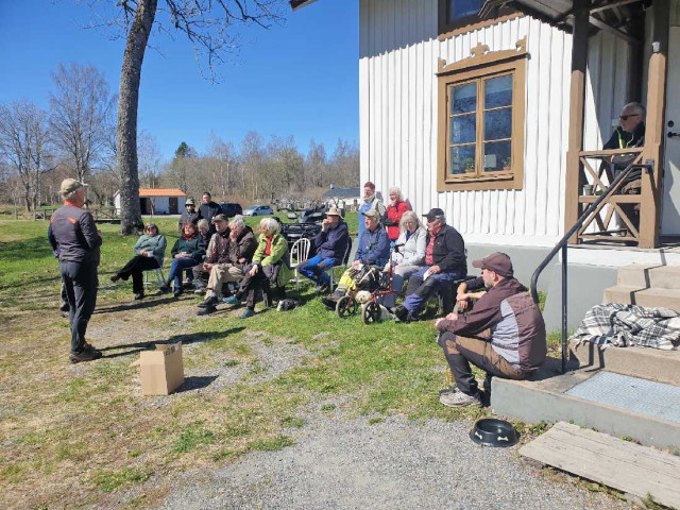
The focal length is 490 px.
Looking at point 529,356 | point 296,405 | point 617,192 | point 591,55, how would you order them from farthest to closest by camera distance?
point 591,55, point 617,192, point 296,405, point 529,356

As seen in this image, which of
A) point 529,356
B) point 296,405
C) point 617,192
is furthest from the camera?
point 617,192

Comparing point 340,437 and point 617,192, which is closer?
point 340,437

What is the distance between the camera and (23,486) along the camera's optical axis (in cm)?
321

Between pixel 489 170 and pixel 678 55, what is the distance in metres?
2.70

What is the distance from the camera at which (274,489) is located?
2.96m

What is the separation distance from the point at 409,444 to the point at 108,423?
2.47 metres

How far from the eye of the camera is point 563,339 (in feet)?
12.3

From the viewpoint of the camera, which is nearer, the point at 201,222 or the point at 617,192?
the point at 617,192

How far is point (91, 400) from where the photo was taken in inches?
178

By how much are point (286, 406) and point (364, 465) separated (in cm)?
121

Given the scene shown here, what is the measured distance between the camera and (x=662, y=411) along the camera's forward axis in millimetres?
3174

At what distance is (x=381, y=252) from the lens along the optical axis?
7031 mm

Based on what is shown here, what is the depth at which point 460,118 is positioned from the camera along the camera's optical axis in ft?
26.2

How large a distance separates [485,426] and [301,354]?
8.52ft

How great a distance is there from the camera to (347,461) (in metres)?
3.23

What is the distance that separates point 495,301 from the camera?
11.6ft

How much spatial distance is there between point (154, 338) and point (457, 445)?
450 cm

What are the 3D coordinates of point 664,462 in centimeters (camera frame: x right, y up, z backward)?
(179, -114, -272)

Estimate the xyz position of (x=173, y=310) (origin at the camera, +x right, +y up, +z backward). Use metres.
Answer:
(-2.65, -0.89, -7.89)

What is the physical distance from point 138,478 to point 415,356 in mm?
2794

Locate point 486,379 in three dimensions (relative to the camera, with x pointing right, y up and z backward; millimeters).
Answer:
(1186, -1014, -4012)

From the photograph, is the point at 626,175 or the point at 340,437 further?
the point at 626,175
